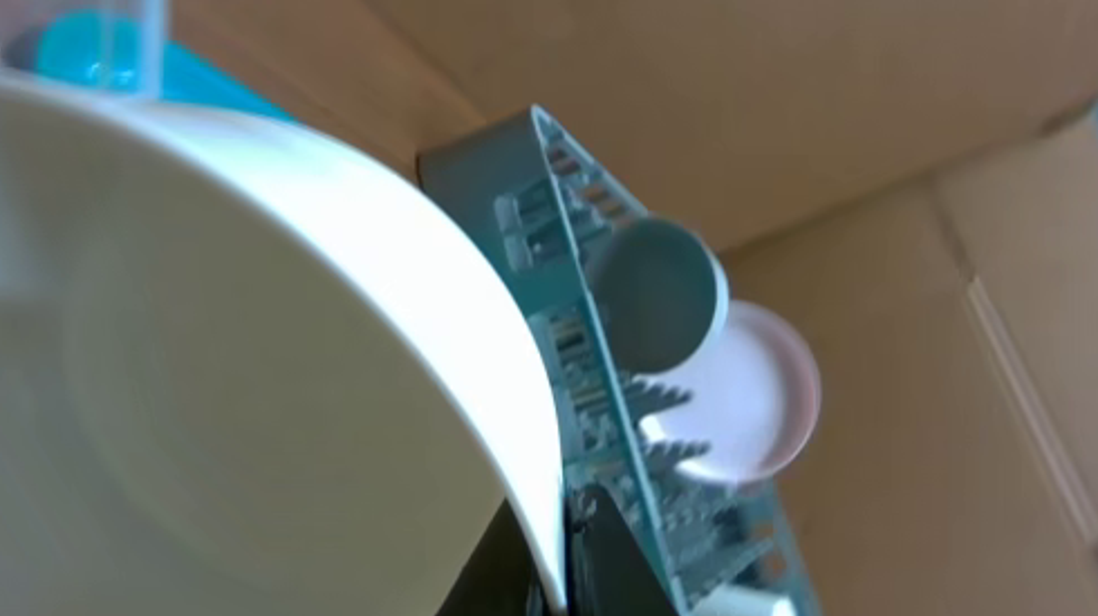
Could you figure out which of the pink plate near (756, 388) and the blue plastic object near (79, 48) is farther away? The pink plate
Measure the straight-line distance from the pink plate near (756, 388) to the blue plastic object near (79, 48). Around 25.8 inches
